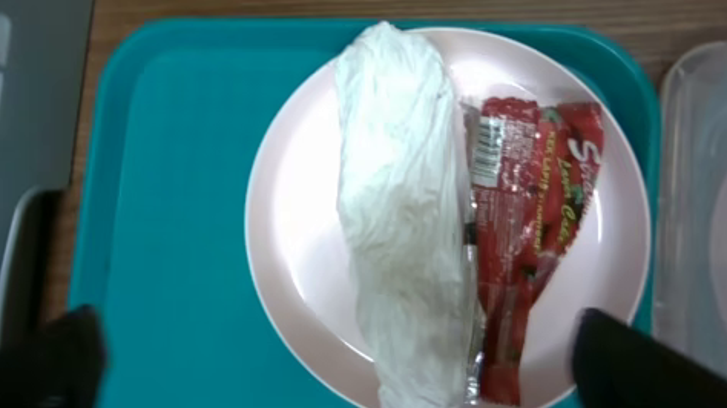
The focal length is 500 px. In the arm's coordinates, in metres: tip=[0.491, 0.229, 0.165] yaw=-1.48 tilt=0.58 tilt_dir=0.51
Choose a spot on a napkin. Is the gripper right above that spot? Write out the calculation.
Napkin: pixel (398, 230)
Spot straight below the gripper: (415, 256)
Offset right in the picture ≈ -0.008 m
Offset up in the picture ≈ 0.012 m
Picture right, in the arm's axes = (cos(yaw), sin(yaw)) = (cos(-1.48), sin(-1.48)) = (0.091, -0.996)
Picture up, in the arm's axes = (-sin(yaw), cos(yaw)) = (0.996, 0.091)
Move = offset right * picture right + offset up * picture up = -0.008 * (0.091, -0.996) + 0.012 * (0.996, 0.091) = (0.011, 0.009) m
New position = tip + move = (0.491, 0.229) + (0.011, 0.009) = (0.502, 0.238) m
Length of the move = sqrt(0.011^2 + 0.009^2) = 0.014 m
Lined up (within 0.02 m)? 0.014 < 0.02, so yes
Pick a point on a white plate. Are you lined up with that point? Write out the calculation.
White plate: pixel (295, 230)
Spot straight below the gripper: (415, 256)
Offset right in the picture ≈ -0.063 m
Offset up in the picture ≈ 0.010 m
Picture right, in the arm's axes = (cos(yaw), sin(yaw)) = (cos(-1.48), sin(-1.48)) = (0.091, -0.996)
Picture up, in the arm's axes = (-sin(yaw), cos(yaw)) = (0.996, 0.091)
Move = offset right * picture right + offset up * picture up = -0.063 * (0.091, -0.996) + 0.010 * (0.996, 0.091) = (0.004, 0.064) m
New position = tip + move = (0.491, 0.229) + (0.004, 0.064) = (0.495, 0.293) m
Length of the move = sqrt(0.004^2 + 0.064^2) = 0.064 m
Lined up (within 0.02 m)? 0.064 >= 0.02, so no
